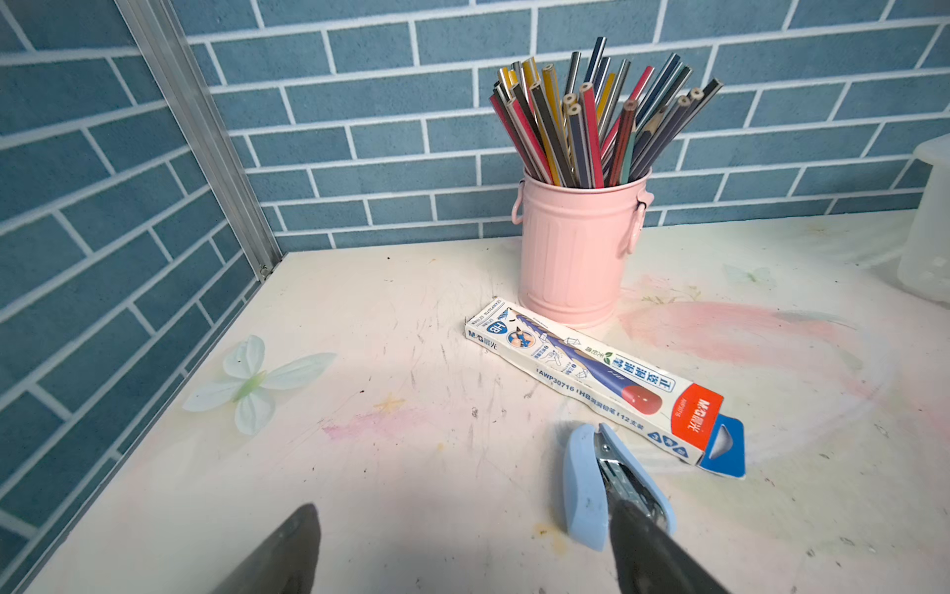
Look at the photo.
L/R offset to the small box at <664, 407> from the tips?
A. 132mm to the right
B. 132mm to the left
A
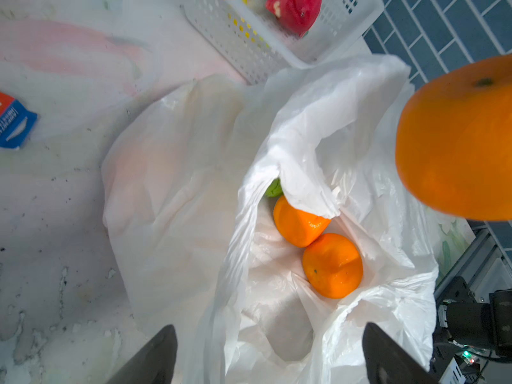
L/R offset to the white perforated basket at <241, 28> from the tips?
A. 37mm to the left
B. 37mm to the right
A
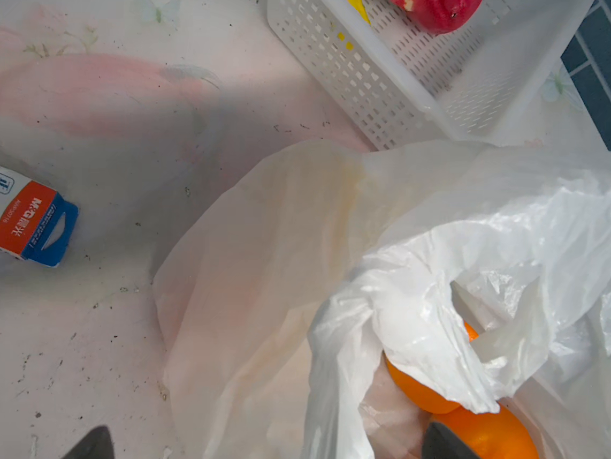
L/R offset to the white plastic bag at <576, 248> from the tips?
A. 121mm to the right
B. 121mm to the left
A
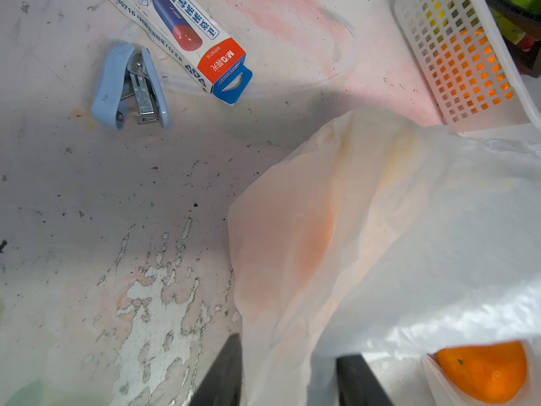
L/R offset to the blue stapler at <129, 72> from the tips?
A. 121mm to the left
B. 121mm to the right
A
